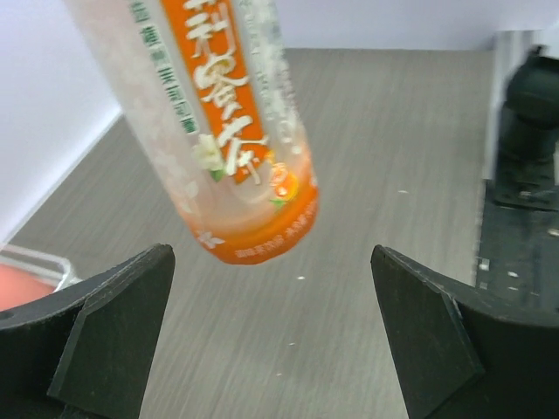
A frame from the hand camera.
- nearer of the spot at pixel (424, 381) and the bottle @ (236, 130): the spot at pixel (424, 381)
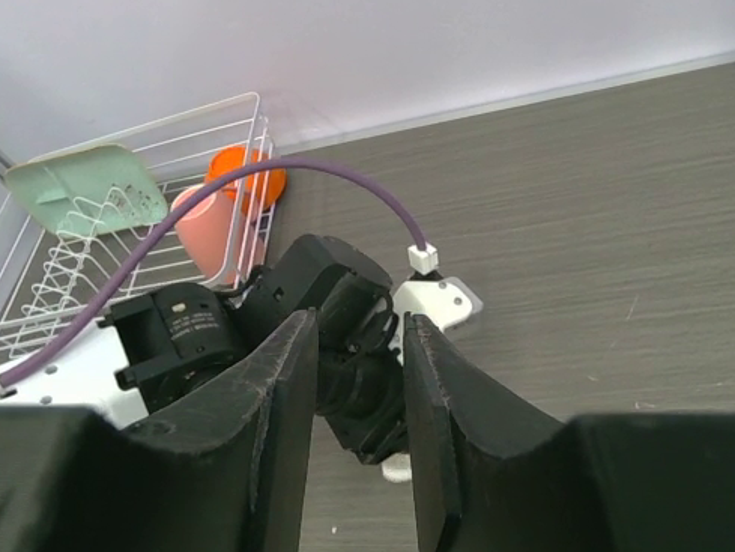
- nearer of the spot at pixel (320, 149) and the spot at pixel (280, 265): the spot at pixel (280, 265)
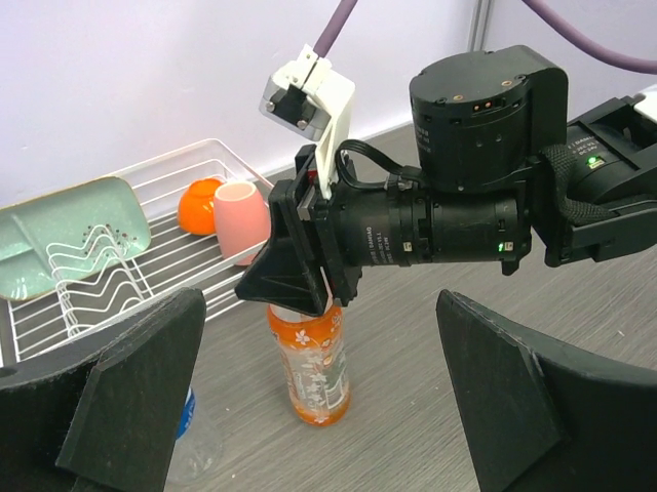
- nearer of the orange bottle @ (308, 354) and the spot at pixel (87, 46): the orange bottle @ (308, 354)
